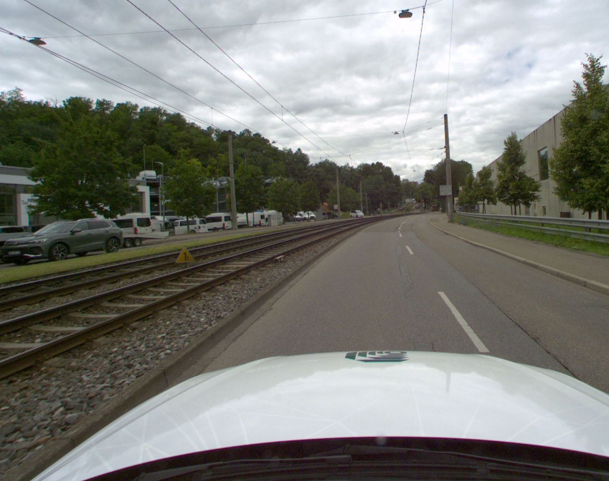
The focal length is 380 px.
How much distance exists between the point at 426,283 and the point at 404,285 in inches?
23.5

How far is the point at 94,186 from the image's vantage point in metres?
27.1

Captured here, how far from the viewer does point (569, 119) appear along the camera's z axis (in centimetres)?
1320

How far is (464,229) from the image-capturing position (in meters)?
25.5

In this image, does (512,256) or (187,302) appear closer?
(187,302)

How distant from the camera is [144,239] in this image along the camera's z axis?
26.5 meters

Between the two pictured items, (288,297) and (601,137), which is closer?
(288,297)

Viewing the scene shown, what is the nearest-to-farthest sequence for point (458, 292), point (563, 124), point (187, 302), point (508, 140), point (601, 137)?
1. point (458, 292)
2. point (187, 302)
3. point (601, 137)
4. point (563, 124)
5. point (508, 140)

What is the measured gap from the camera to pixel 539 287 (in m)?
6.89

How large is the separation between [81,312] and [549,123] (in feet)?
95.2

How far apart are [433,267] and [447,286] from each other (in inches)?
84.5

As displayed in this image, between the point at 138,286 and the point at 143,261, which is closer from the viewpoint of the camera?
the point at 138,286

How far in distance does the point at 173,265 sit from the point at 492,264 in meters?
9.74

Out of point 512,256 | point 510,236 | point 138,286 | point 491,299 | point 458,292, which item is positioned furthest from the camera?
point 510,236

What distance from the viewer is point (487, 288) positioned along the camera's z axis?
6.86m

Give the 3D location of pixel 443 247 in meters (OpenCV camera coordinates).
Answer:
(5.85, 0.29, 14.98)

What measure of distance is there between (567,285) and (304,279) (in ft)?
18.1

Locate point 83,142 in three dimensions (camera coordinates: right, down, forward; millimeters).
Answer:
(-14190, -6502, 27374)

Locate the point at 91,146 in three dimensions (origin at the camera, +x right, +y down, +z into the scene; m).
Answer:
(-13.89, -6.35, 27.74)

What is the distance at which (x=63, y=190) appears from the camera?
88.7 ft

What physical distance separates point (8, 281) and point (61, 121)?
73.9ft

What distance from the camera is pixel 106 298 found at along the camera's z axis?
26.0 feet

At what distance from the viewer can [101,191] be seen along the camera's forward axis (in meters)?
28.2
